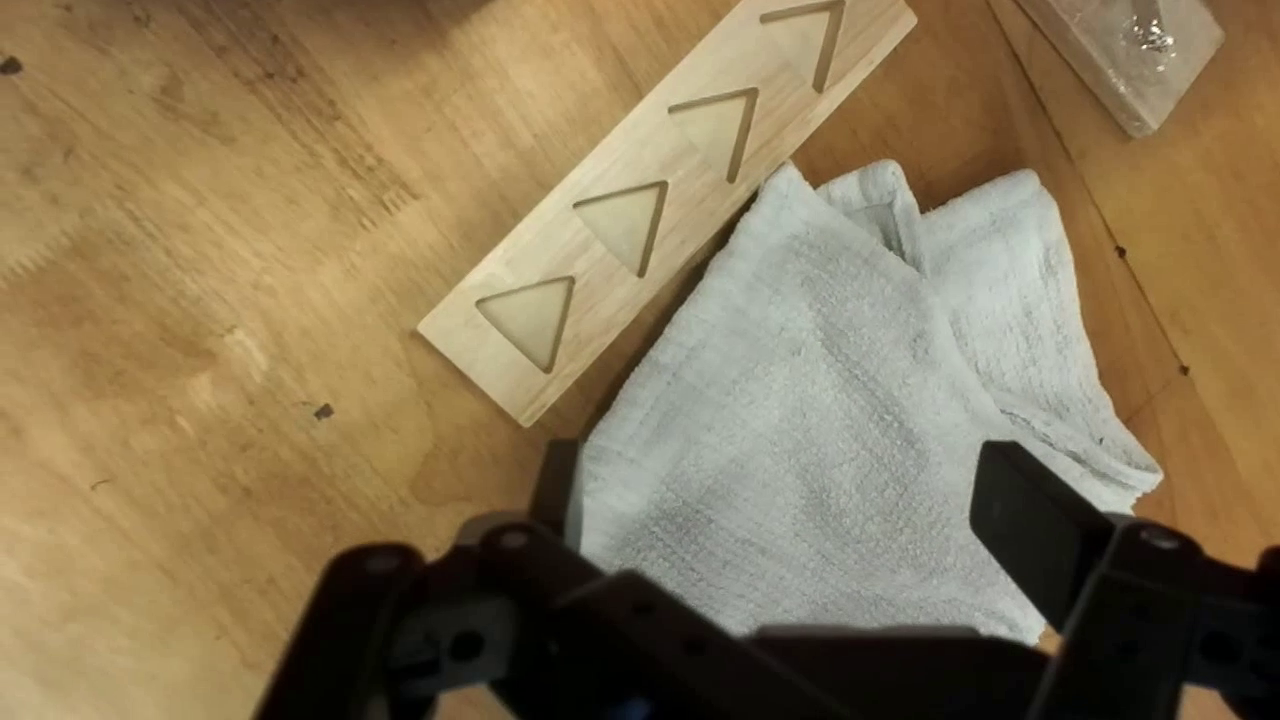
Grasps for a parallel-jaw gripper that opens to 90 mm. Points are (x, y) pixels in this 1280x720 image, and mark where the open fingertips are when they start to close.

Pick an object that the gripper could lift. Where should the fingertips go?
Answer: [[1109, 501], [1132, 436]]

